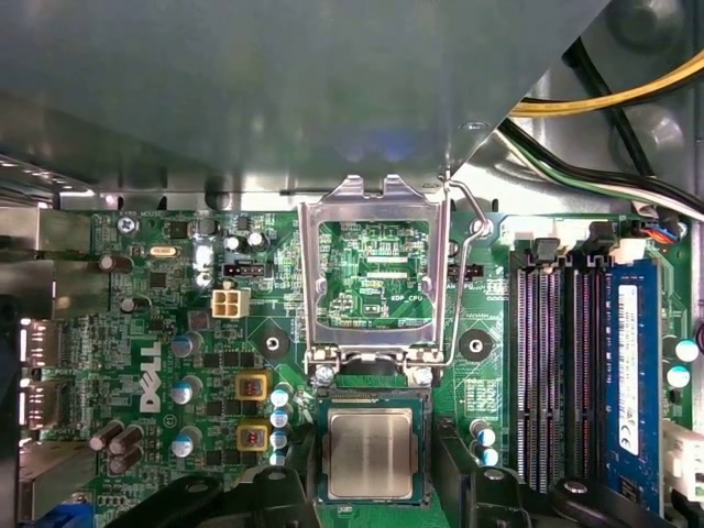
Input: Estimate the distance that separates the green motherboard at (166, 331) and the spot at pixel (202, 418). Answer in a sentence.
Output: Between the green motherboard at (166, 331) and the spot at pixel (202, 418), the distance is 3.5 cm.
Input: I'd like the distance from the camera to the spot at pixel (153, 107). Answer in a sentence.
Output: The distance from the camera to the spot at pixel (153, 107) is 8.7 cm.
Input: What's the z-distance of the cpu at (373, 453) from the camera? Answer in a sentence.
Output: Along the camera's viewing axis, the cpu at (373, 453) is 15.3 cm out.
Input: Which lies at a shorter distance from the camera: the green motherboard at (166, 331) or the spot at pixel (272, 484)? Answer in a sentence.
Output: Comparing the green motherboard at (166, 331) and the spot at pixel (272, 484), the smaller distance from the camera belongs to the spot at pixel (272, 484).
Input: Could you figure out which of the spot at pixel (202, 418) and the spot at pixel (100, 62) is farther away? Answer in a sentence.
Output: Looking at the spot at pixel (202, 418) and the spot at pixel (100, 62), the one further back is the spot at pixel (202, 418).
